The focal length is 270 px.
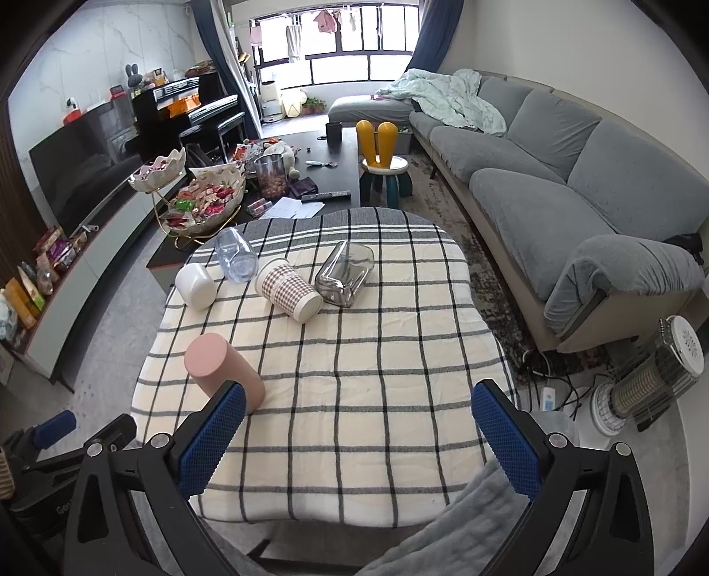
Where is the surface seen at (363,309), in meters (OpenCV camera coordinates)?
(0.007, 0.007, 0.426)

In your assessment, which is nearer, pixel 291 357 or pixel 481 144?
pixel 291 357

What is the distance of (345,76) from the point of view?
3.33m

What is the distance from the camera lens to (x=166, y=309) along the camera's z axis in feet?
1.45

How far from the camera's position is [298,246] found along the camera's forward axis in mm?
530

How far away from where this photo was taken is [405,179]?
58.53 inches

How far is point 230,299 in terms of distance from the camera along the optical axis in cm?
45.1

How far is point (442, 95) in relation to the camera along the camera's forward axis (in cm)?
173.1

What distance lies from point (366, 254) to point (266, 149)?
0.91 m

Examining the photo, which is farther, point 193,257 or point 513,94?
point 513,94

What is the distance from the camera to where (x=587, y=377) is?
764 millimetres

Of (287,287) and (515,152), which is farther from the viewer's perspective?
(515,152)

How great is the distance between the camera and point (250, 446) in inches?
11.52

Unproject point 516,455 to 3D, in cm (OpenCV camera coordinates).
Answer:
(5.0, 4.8, 6.6)

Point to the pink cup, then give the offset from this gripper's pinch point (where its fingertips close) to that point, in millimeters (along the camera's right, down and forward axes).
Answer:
(222, 372), offset (-145, 35, 128)

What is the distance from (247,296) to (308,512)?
358mm

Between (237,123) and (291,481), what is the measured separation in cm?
324.8

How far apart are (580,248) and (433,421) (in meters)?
0.51
